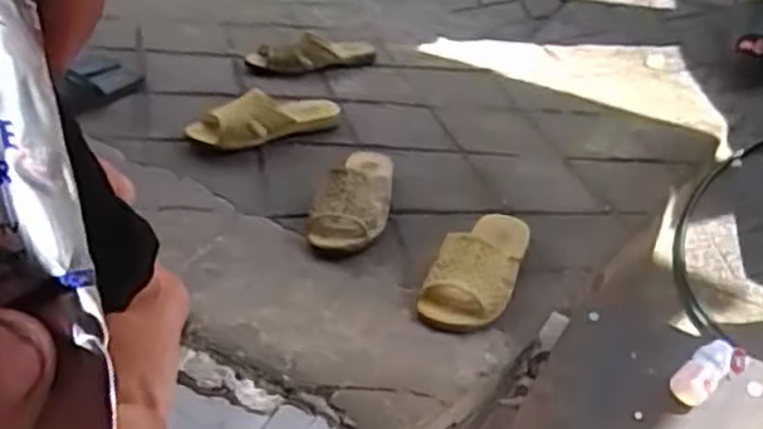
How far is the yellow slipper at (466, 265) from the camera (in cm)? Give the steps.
Opposite edges: (496, 213), (454, 332)
Actual span across the line of sight ~ 15.7 cm
Span in pixels = sqrt((496 - 454)**2 + (332 - 213)**2) = 126 px
Focal length ~ 790 px
Depth = focal length * actual span / span in pixels = 790 * 15.7 / 126 = 98.4 cm
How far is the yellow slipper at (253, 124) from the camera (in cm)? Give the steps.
Opposite edges: (184, 136), (331, 100)
Actual span across the line of sight ~ 24.5 cm
Span in pixels = sqrt((331 - 184)**2 + (136 - 100)**2) = 151 px
Depth = focal length * actual span / span in pixels = 790 * 24.5 / 151 = 128.2 cm
